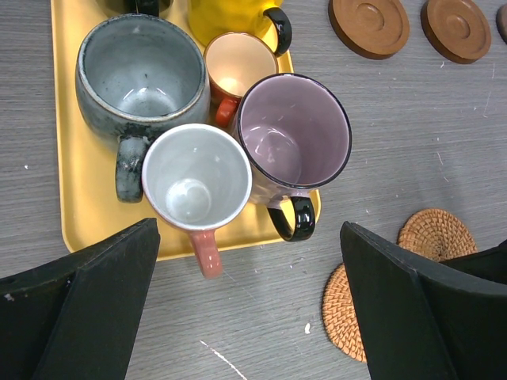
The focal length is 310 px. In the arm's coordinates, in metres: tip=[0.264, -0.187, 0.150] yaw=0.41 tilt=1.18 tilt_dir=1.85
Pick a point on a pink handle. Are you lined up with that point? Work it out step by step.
Pink handle: at (203, 239)
Where the gripper would land if it went straight down: (222, 241)
Error right in the image ≈ -0.013 m
Error up in the image ≈ 0.000 m
Image right, in the arm's axes = (cos(yaw), sin(yaw)) = (cos(0.41), sin(0.41)) = (0.917, 0.399)
Image up, in the arm's axes = (-sin(yaw), cos(yaw)) = (-0.399, 0.917)
Move = error right · image right + error up · image up = -0.013 · (0.917, 0.399) + 0.000 · (-0.399, 0.917) = (-0.012, -0.005) m
Goal = tip + move = (0.264, -0.187) + (-0.012, -0.005) = (0.252, -0.192) m
Distance to move = √((-0.012)² + (-0.005)²) = 0.013 m
Lined up (within 0.02 m)? 0.013 < 0.02, so yes
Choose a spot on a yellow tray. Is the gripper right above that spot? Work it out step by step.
Yellow tray: at (93, 215)
Where the gripper would land if it went straight down: (222, 241)
Error right in the image ≈ -0.093 m
Error up in the image ≈ 0.025 m
Image right, in the arm's axes = (cos(yaw), sin(yaw)) = (cos(0.41), sin(0.41)) = (0.917, 0.399)
Image up, in the arm's axes = (-sin(yaw), cos(yaw)) = (-0.399, 0.917)
Move = error right · image right + error up · image up = -0.093 · (0.917, 0.399) + 0.025 · (-0.399, 0.917) = (-0.095, -0.014) m
Goal = tip + move = (0.264, -0.187) + (-0.095, -0.014) = (0.169, -0.201) m
Distance to move = √((-0.095)² + (-0.014)²) = 0.096 m
Lined up (within 0.02 m)? 0.096 ≥ 0.02, so no
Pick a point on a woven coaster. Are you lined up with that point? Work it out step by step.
Woven coaster: at (433, 233)
Where the gripper would land if it went straight down: (222, 241)
Error right in the image ≈ 0.246 m
Error up in the image ≈ 0.025 m
Image right, in the arm's axes = (cos(yaw), sin(yaw)) = (cos(0.41), sin(0.41)) = (0.917, 0.399)
Image up, in the arm's axes = (-sin(yaw), cos(yaw)) = (-0.399, 0.917)
Move = error right · image right + error up · image up = 0.246 · (0.917, 0.399) + 0.025 · (-0.399, 0.917) = (0.216, 0.121) m
Goal = tip + move = (0.264, -0.187) + (0.216, 0.121) = (0.480, -0.066) m
Distance to move = √(0.216² + 0.121²) = 0.248 m
Lined up (within 0.02 m)? 0.248 ≥ 0.02, so no
